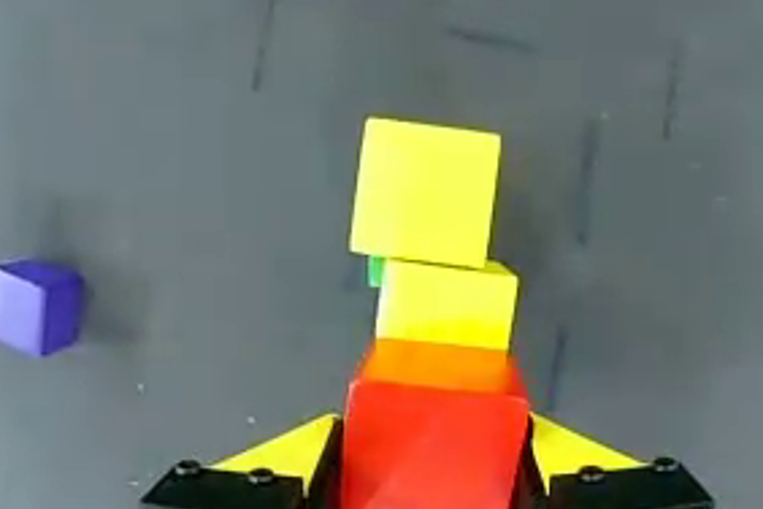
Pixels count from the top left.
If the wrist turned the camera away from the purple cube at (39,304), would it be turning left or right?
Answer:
Right.
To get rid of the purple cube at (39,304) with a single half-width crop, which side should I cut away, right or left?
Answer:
Left.
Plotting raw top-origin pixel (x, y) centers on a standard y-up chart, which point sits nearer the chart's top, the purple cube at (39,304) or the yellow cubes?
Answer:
The purple cube.
